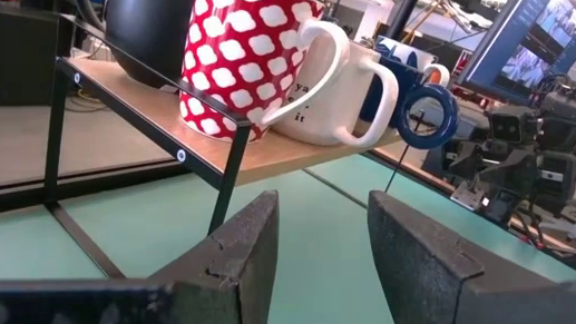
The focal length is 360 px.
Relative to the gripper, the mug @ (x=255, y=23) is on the left.
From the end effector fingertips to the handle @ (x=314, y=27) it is 0.142 m.
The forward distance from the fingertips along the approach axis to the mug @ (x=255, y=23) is 0.123 m.
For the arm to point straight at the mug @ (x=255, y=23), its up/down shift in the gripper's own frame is 0.049 m up.
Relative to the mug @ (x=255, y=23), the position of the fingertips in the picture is lower.
